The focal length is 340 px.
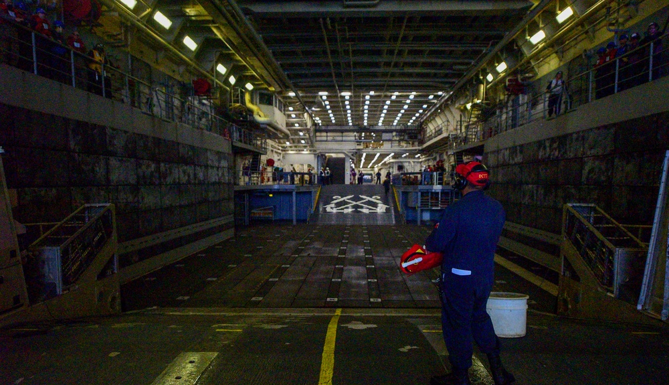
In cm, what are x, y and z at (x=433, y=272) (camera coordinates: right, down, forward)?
(301, 243, 1038)

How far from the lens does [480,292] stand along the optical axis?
292 cm

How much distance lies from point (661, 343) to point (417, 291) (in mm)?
5257

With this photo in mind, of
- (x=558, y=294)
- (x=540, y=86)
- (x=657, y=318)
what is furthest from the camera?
(x=540, y=86)

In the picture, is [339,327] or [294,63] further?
[294,63]

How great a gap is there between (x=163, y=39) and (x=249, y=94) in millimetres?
12092

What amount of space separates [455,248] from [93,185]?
30.7 ft

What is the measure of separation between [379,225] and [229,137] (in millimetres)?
10635

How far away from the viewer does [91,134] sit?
8781mm

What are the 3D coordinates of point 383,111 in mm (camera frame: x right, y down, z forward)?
(4955, -8269, 35031)

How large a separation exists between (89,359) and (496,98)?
22.7 metres

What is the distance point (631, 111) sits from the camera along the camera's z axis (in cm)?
799

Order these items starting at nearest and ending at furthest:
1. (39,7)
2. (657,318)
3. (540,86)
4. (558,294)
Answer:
(657,318), (558,294), (39,7), (540,86)

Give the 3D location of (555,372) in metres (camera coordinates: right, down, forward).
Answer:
(2.05, 1.67, 3.18)

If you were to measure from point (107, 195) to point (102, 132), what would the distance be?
1.69 meters

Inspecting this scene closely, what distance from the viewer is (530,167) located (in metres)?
12.6

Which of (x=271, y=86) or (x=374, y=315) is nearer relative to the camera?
(x=374, y=315)

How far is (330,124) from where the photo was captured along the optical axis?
139 feet

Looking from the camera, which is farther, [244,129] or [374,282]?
[244,129]

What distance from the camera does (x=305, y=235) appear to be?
59.6 feet

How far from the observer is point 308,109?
33.9 m

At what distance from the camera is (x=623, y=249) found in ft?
16.6

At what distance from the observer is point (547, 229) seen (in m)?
11.3
